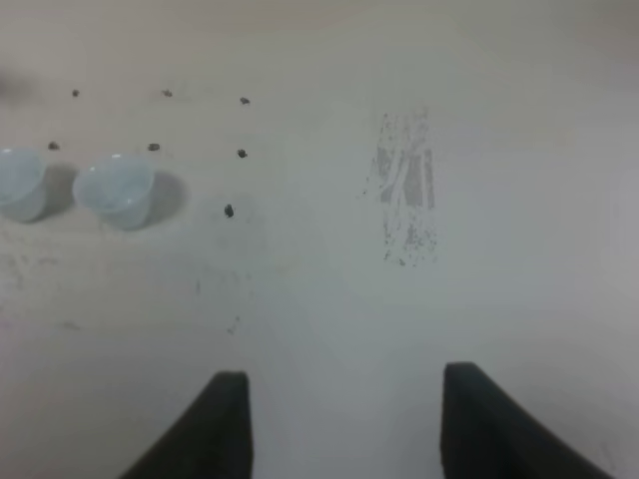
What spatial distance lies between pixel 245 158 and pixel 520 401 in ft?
0.961

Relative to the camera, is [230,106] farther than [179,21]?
No

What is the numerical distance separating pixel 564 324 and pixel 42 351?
1.153 ft

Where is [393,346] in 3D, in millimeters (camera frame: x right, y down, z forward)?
(51, 69, 400)

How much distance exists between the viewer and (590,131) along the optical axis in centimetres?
52.3

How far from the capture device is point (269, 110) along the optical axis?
0.558 m

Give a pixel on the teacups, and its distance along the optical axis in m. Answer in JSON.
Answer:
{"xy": [115, 191], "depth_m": 0.468}

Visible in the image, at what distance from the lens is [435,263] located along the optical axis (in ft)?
1.448

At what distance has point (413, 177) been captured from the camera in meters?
0.497

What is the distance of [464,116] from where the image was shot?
542mm

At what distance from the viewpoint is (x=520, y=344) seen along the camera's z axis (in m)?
0.398

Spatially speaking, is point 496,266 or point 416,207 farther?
point 416,207

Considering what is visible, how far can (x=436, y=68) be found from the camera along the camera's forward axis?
0.587 m

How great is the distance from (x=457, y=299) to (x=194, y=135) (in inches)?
10.88

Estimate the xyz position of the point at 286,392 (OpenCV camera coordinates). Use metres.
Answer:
(-0.020, 0.095, 0.383)

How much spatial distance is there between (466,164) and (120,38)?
1.278ft

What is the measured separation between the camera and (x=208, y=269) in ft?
1.464

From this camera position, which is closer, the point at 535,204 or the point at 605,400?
the point at 605,400
